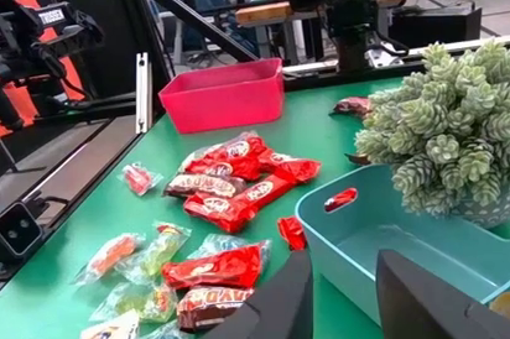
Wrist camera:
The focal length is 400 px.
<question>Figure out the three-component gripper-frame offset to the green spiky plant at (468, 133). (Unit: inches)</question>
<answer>right: 3.8 inches, then up: 0.3 inches, then forward: 6.6 inches</answer>
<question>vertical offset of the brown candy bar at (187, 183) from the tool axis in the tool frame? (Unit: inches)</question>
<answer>down: 3.1 inches</answer>
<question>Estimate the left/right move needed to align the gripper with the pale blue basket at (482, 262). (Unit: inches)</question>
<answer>right: 4.6 inches</answer>
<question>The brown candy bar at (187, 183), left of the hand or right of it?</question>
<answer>left</answer>
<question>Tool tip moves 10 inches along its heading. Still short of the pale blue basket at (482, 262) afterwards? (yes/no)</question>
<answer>no</answer>
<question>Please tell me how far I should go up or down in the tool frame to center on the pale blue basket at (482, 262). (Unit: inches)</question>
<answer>down: 3.2 inches</answer>
